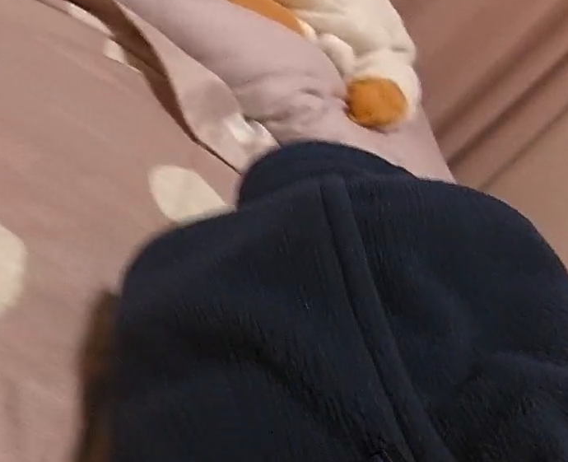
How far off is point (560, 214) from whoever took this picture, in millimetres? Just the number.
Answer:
1313
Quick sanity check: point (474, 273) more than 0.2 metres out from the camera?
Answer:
no
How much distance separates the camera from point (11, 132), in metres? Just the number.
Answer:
0.25
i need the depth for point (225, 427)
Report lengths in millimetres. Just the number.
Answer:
117
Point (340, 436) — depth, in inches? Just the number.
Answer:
4
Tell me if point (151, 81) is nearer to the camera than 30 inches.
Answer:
yes
